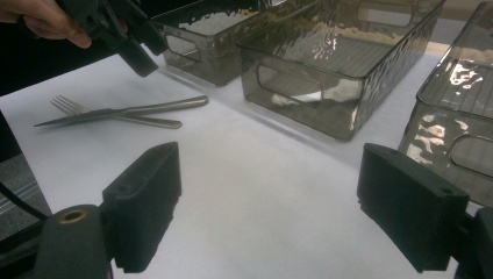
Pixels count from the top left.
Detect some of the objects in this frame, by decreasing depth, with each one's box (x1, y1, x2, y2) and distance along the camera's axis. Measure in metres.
1. clear gray plastic bin: [237, 0, 444, 141]; 0.380 m
2. silver fork: [50, 95, 181, 129]; 0.372 m
3. clear gray plastic bin: [152, 0, 314, 86]; 0.329 m
4. clear gray plastic bin: [399, 3, 493, 207]; 0.179 m

